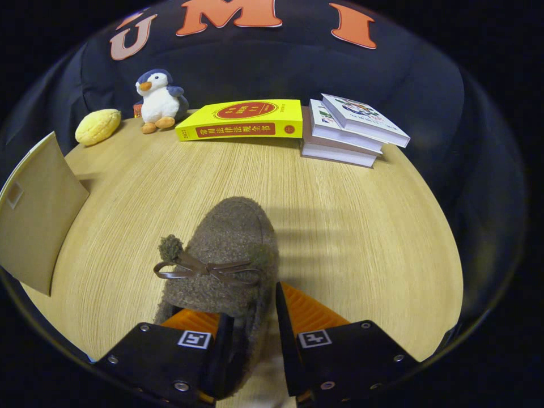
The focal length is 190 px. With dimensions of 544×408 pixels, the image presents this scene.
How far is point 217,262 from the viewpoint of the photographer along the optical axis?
0.396 ft

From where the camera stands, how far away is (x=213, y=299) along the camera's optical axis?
0.097 metres

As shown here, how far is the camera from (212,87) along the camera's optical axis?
51.6cm

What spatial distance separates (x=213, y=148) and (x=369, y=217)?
1.029ft

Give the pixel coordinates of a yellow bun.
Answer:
[98, 126]

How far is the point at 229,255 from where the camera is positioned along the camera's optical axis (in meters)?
0.127

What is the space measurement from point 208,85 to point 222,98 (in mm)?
84

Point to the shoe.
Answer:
(222, 255)

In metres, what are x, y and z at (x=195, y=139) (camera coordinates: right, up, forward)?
(-0.161, 0.161, 0.353)

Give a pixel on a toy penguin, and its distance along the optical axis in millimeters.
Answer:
[159, 102], 349 millimeters

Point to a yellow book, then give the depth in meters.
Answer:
(242, 120), 0.314 meters

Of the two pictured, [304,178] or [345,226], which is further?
[304,178]

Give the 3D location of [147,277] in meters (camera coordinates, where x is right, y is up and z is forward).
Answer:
(-0.140, -0.096, 0.161)

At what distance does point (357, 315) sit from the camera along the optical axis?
15.1 cm

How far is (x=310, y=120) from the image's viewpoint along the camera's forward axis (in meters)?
0.379

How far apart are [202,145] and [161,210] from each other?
188 millimetres

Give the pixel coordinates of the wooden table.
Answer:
(353, 226)

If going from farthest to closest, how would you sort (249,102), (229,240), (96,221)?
(249,102)
(96,221)
(229,240)

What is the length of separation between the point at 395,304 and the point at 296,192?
228 millimetres

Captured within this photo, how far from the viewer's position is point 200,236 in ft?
0.470

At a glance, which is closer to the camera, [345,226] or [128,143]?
[345,226]

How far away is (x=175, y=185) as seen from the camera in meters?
0.269
